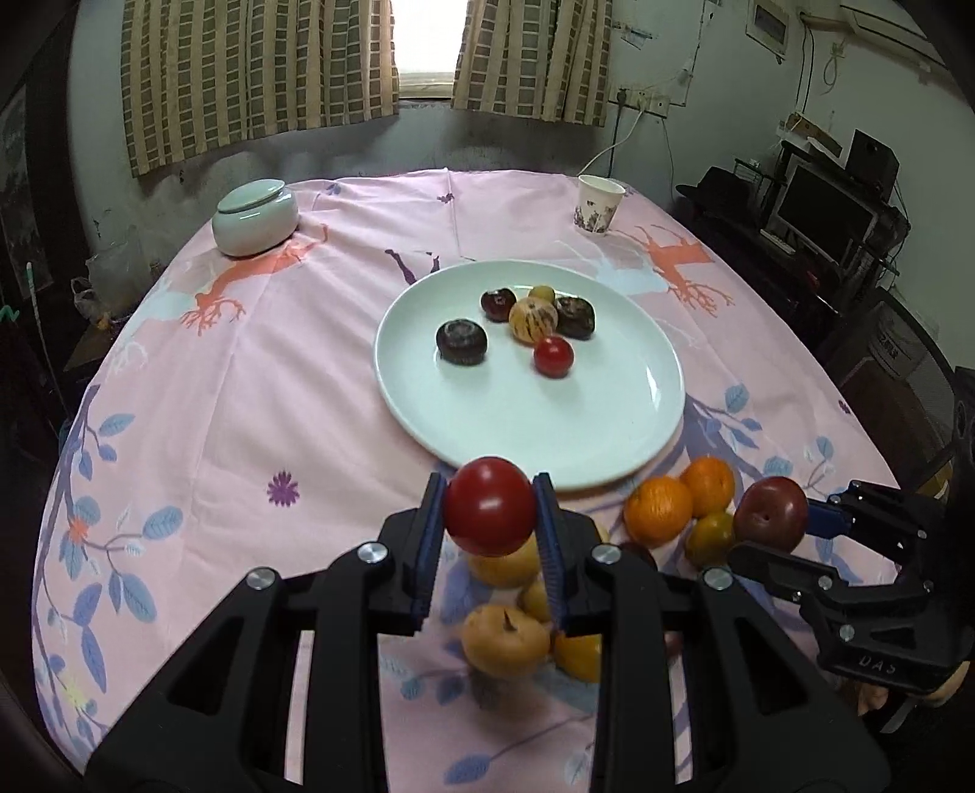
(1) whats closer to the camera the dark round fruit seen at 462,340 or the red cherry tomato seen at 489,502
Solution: The red cherry tomato.
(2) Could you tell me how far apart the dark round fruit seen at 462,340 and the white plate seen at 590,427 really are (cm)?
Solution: 12.2 centimetres.
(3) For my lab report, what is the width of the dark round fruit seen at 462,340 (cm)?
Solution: 4.2 centimetres.
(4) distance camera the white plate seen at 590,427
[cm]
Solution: 27.7 centimetres.
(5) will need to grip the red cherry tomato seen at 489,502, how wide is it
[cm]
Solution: 2.7 centimetres.
